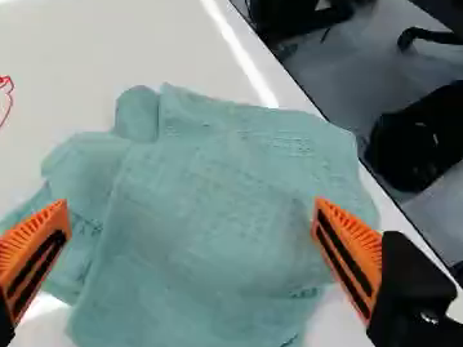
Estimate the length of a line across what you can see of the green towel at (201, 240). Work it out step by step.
Physical size ≈ 20.5 cm
Edge pixels: (46, 156), (317, 303)
Size in the image = sqrt((317 - 46)^2 + (303 - 156)^2) = 308 px
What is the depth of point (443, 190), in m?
1.006
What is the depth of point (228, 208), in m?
0.171
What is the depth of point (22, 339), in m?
0.186
